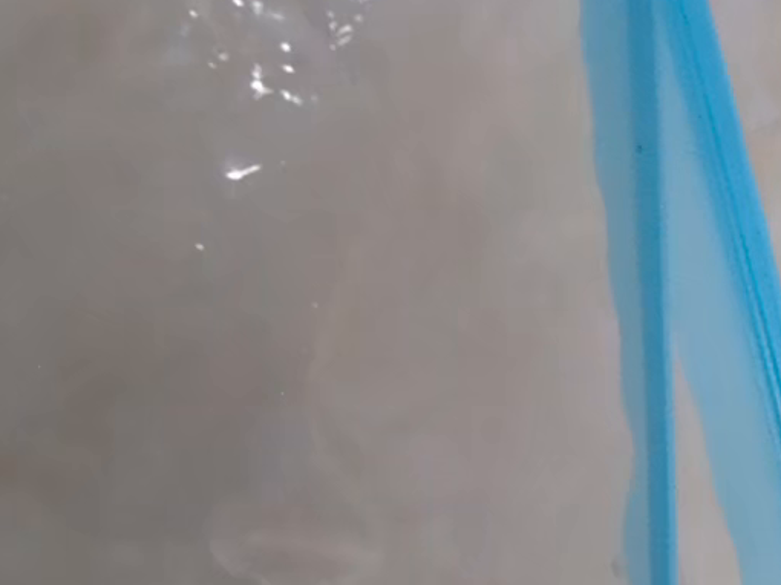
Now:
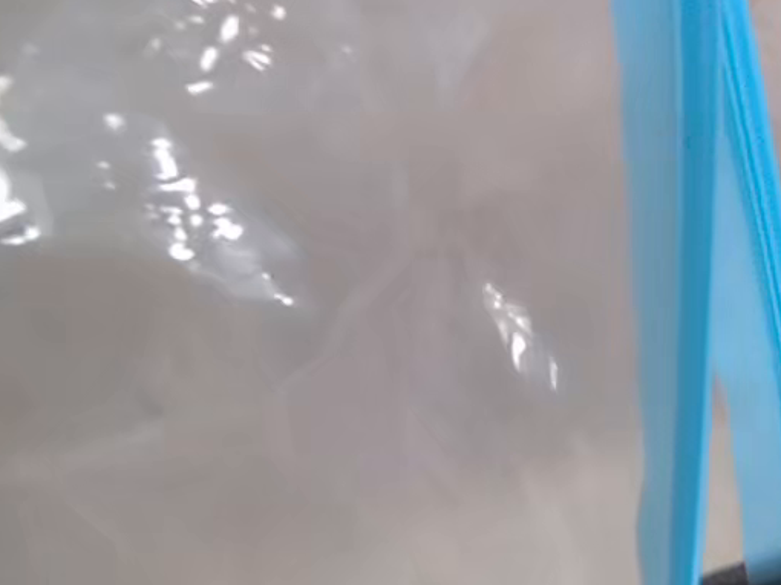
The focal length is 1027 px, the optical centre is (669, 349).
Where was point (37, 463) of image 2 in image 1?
[184, 117]
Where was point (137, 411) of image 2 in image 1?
[311, 39]
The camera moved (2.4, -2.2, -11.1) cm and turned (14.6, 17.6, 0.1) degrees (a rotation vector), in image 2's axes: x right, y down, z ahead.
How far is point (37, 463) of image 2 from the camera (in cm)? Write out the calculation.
Same point in image 1: (184, 117)
Lens distortion: small, but non-square pixels can throw off triangulation
Depth by eye: about 26.0 cm
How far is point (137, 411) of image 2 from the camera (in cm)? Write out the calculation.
Same point in image 1: (311, 39)
Lens distortion: small, but non-square pixels can throw off triangulation
Depth by eye: about 27.2 cm
